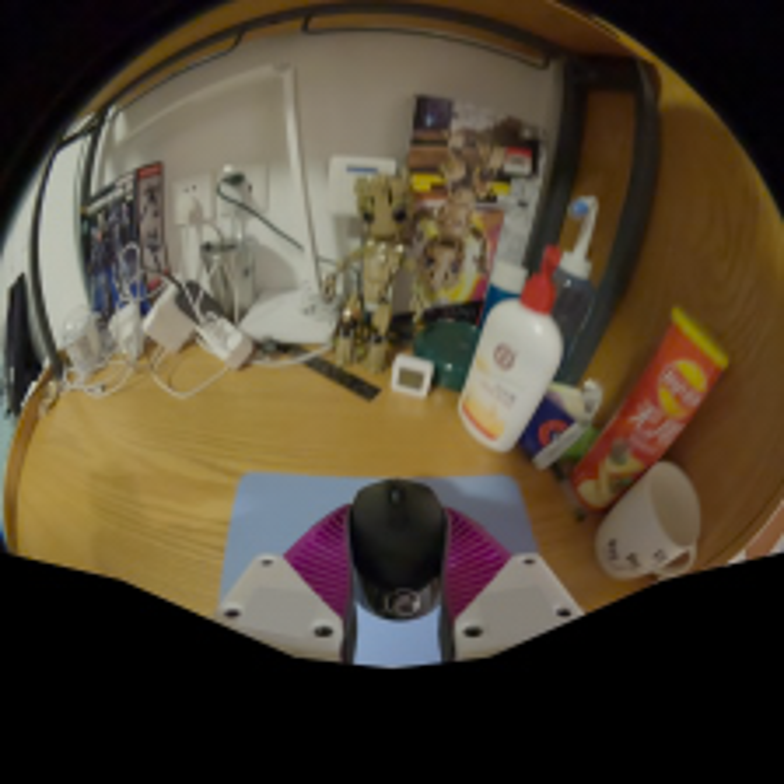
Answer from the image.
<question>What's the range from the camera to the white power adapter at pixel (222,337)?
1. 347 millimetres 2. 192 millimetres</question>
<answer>1.</answer>
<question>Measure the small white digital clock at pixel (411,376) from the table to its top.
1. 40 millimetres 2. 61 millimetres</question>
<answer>1.</answer>
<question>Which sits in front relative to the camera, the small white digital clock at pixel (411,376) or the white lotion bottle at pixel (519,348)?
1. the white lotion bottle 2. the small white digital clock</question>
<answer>1.</answer>
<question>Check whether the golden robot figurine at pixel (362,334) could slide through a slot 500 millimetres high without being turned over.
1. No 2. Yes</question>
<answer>2.</answer>
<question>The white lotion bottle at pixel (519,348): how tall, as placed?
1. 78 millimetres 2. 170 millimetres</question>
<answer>2.</answer>
